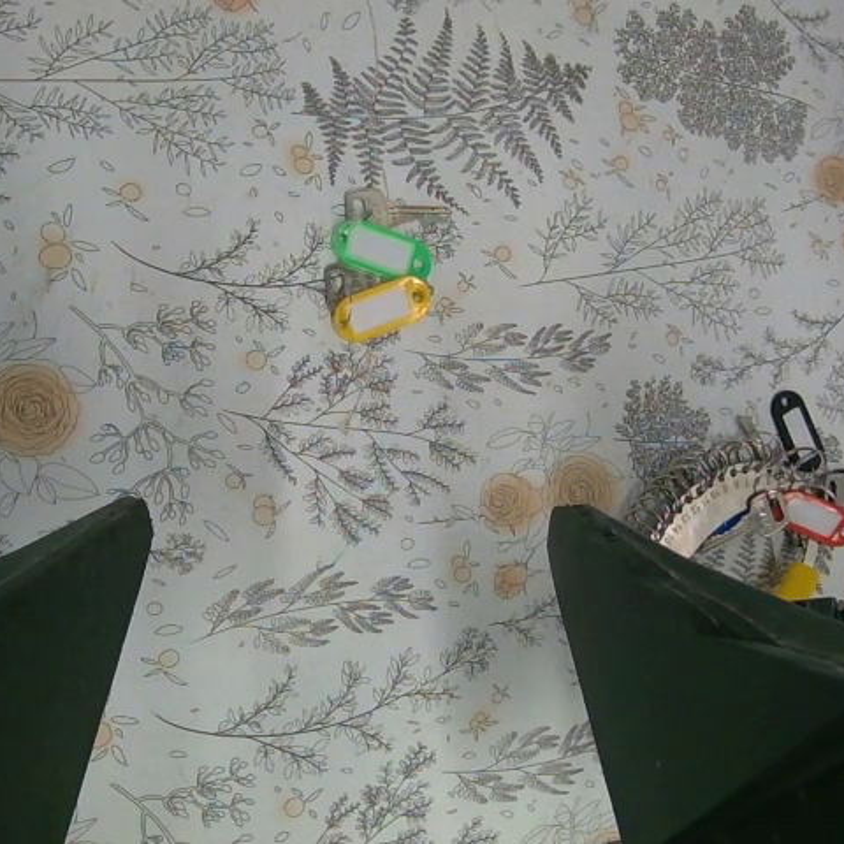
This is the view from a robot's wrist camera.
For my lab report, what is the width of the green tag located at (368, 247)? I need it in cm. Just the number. 2.2
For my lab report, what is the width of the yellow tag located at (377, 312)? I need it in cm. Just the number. 2.2
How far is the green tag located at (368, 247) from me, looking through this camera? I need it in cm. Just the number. 31.8
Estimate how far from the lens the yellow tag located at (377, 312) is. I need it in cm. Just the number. 31.7
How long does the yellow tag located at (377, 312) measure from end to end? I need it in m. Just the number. 0.049
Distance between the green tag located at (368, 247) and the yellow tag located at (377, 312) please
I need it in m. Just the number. 0.031
